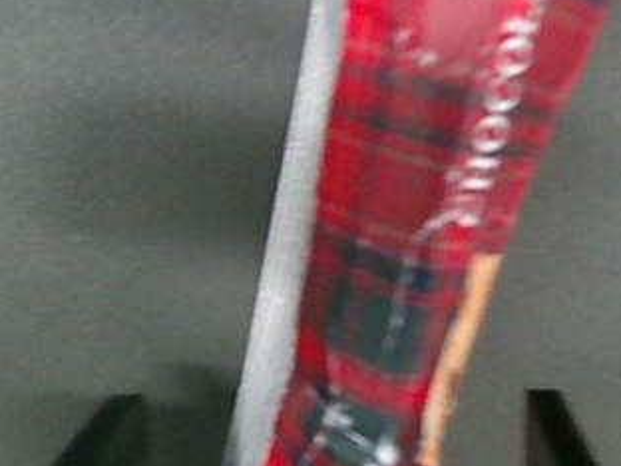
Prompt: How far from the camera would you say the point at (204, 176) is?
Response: 17.8 cm

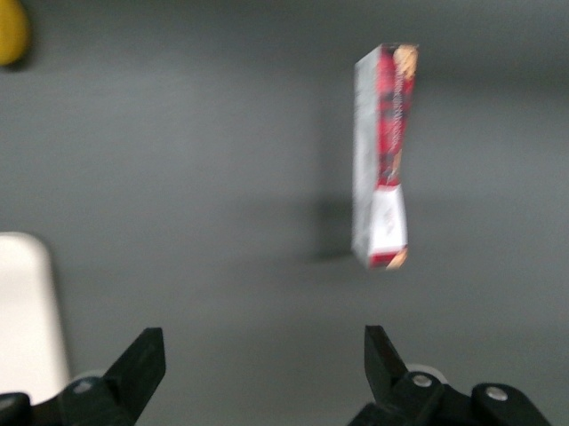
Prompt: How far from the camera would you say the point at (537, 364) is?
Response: 53.1 cm

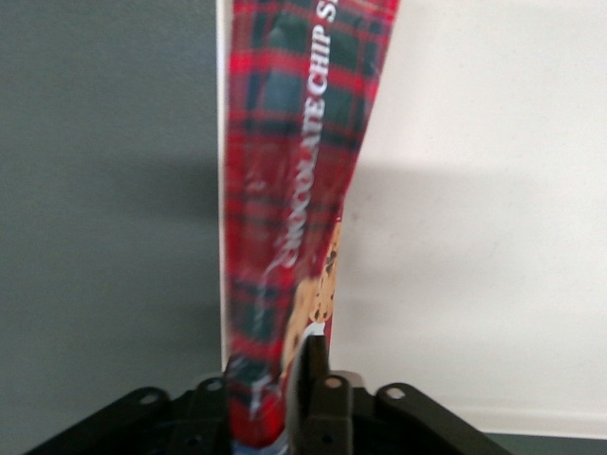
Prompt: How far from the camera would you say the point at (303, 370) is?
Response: 12.5 cm

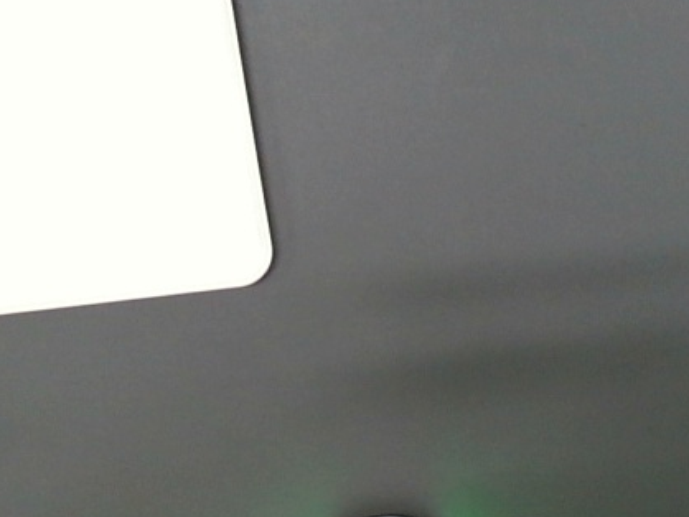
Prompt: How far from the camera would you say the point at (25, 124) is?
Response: 55.7 cm

